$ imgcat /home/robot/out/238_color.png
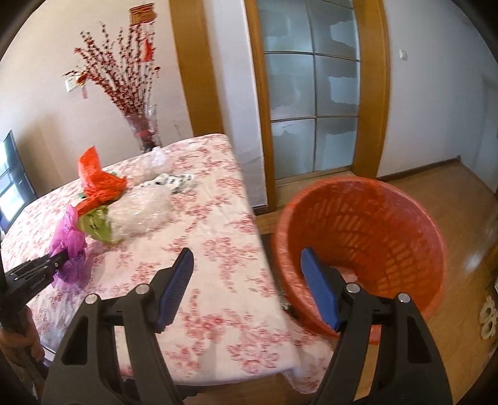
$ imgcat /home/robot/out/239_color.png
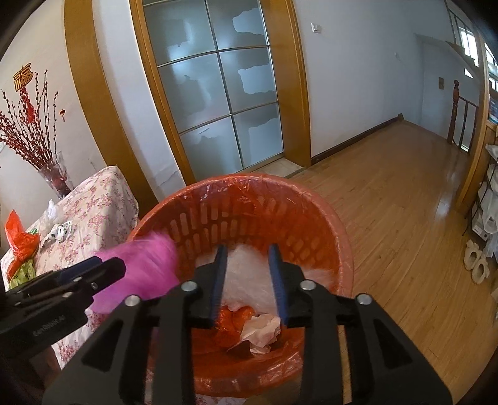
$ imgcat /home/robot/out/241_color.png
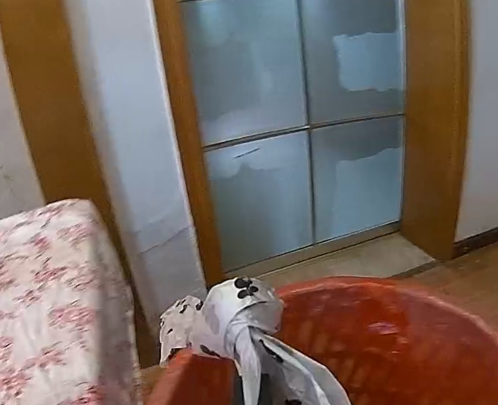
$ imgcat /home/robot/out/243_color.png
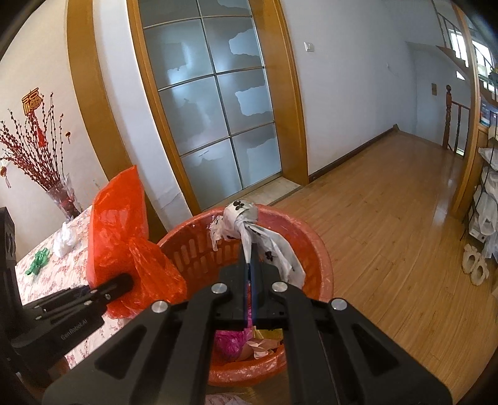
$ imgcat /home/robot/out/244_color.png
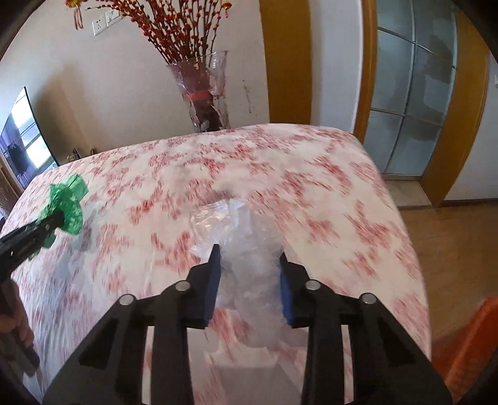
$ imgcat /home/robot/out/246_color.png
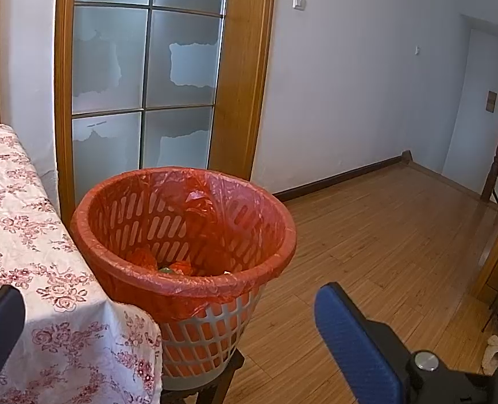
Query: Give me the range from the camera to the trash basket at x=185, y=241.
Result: 60.5 cm
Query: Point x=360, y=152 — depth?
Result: 287.3 cm
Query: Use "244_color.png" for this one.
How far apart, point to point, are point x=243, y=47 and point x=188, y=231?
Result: 63.0 cm
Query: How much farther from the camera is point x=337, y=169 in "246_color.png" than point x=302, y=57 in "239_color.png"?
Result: 167.8 cm
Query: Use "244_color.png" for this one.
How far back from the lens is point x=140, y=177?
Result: 25.8 cm
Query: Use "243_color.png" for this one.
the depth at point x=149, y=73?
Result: 70.5 cm
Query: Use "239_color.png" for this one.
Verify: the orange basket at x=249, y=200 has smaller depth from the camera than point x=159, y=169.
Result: yes
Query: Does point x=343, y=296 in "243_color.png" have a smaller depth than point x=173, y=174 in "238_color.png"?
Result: no
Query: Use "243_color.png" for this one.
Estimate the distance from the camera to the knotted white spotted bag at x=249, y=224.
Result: 12.1 cm
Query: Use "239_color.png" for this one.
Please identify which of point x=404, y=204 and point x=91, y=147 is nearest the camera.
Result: point x=91, y=147
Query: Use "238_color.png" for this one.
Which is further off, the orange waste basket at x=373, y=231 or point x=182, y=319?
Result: the orange waste basket at x=373, y=231
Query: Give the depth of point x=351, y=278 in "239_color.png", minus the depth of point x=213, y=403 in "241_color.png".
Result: -16.5 cm
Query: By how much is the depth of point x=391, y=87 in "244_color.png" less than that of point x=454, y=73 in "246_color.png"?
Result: 362.7 cm
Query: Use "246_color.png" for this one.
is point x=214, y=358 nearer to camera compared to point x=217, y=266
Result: yes
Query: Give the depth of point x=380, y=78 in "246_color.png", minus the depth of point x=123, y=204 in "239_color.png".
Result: 228.6 cm
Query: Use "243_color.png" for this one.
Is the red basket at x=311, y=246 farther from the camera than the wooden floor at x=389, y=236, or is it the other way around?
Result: the wooden floor
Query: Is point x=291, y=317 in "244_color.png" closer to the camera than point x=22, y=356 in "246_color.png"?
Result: yes
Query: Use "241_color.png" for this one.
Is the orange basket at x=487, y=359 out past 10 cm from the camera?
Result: yes
